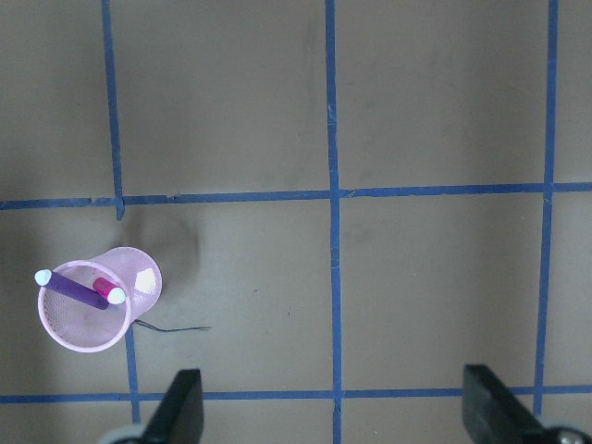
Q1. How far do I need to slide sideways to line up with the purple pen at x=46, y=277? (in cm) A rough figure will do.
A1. left: 23

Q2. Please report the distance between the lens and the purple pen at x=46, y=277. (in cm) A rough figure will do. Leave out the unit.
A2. 37

